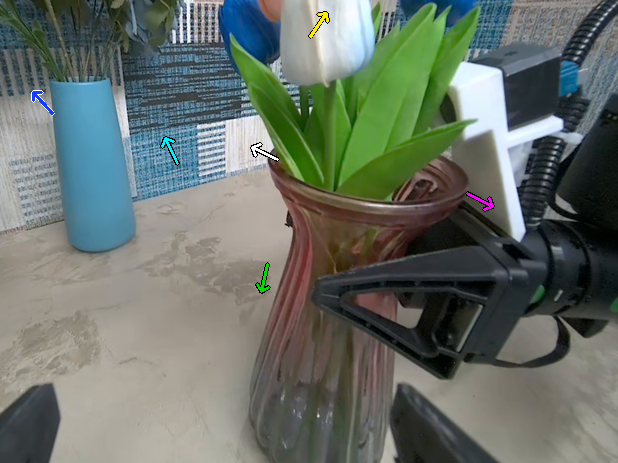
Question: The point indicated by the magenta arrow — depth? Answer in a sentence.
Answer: The point indicated by the magenta arrow appears at a camera distance of 20.9 cm.

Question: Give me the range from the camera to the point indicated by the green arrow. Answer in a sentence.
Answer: The camera depth at the point indicated by the green arrow is 43.4 cm.

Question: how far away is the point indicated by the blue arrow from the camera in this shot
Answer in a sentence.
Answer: In camera coordinates, the point indicated by the blue arrow has a depth of 43.1 cm.

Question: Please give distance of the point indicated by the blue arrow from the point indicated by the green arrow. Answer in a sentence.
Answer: From the point indicated by the blue arrow to the point indicated by the green arrow it is 44.1 cm.

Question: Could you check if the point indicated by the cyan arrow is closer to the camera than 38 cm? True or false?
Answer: false

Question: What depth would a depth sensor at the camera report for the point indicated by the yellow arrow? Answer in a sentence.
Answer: The image puts the point indicated by the yellow arrow at a depth of 12.0 cm.

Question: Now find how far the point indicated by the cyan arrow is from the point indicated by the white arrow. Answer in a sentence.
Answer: distance from the point indicated by the white arrow to the point indicated by the cyan arrow is roughly 22.3 cm

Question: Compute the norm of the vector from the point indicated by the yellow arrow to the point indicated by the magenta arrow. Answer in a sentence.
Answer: The distance from the point indicated by the yellow arrow to the point indicated by the magenta arrow is 13.6 cm.

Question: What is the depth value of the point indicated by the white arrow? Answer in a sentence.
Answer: The camera sees the point indicated by the white arrow at a depth of 78.8 cm.

